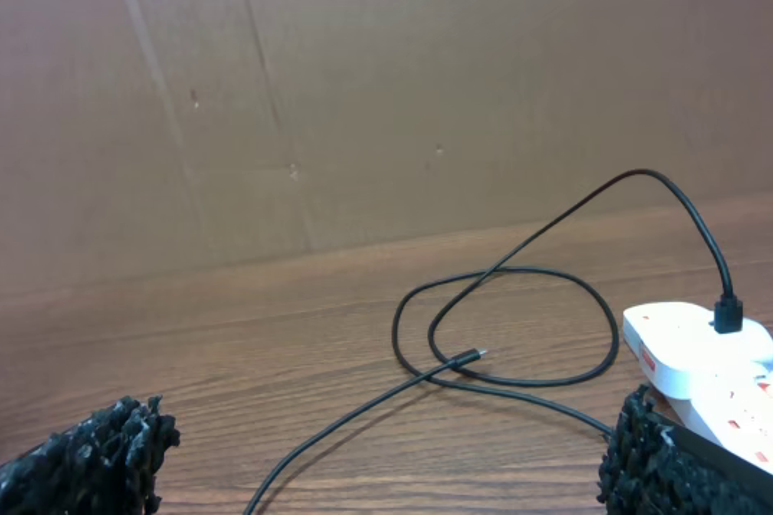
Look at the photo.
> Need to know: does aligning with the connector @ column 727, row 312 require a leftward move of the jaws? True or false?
False
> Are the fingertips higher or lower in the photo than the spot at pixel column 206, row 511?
Higher
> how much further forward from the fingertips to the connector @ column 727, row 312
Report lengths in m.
Around 0.162 m
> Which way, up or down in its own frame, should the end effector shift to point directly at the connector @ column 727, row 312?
Down
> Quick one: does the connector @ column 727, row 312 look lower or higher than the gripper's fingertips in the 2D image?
Higher
